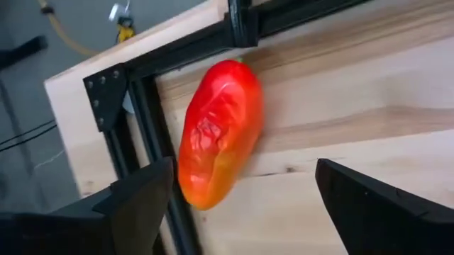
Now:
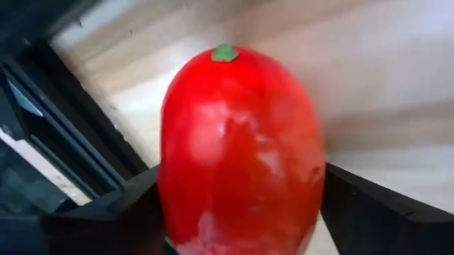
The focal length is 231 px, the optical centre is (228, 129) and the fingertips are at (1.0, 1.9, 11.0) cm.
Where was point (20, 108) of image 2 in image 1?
[120, 108]
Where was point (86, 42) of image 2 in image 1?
[178, 78]
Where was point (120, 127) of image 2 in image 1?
[172, 132]
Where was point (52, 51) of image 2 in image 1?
[154, 81]
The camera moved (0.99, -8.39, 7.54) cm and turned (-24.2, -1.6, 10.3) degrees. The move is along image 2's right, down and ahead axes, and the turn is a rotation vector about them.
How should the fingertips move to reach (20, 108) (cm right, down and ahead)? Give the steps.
Match in image 1: (120, 108)
Lens distortion: small
Corrected for the turn = (120, 108) rotated by (24.2, 1.6, -10.3) degrees = (104, 24)
Disparity in x = 104 - 20 = 84 px
Pixels from centre = 104 - 228 = -124 px
Depth = (focal length * move right - pixels from centre * move ahead) / disparity = (231 * 0.99 - (-124) * 7.54) / 84 = (228.69 - (-934.96)) / 84 = 1163.65 / 84 = 13.9 cm
Right of the camera: about -12.8 cm
Down from the camera: about -1.3 cm
Offset = (right, down, depth) - fingertips = (-12.8, -1.3, 13.9) - (1.0, 1.9, 11.0) = (-13.8, -3.2, 2.9) cm
Would the fingertips close on that exact spot? no
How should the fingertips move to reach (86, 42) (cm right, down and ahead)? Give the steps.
Match in image 1: (178, 78)
Lens distortion: small
Corrected for the turn = (178, 78) rotated by (24.2, 1.6, -10.3) degrees = (155, -29)
Disparity in y = -29 - 42 = -71 px
Pixels from centre = -29 - 129 = -158 px
Depth = (focal length * move down - pixels from centre * move ahead) / disparity = (231 * (-8.39) - (-158) * 7.54) / (-71) = (-1938.09 - (-1191.32)) / (-71) = -746.77 / (-71) = 10.5 cm
Right of the camera = (x - centre x) * depth / focal length = (86 - 228) * 10.5 / 231 = -6.5 cm
Down from the camera = (y - centre y) * depth / focal length = (42 - 129) * 10.5 / 231 = -4.0 cm
Offset = (right, down, depth) - fingertips = (-6.5, -4.0, 10.5) - (1.0, 1.9, 11.0) = (-7.5, -5.9, -0.5) cm
Would the fingertips close on that exact spot? no
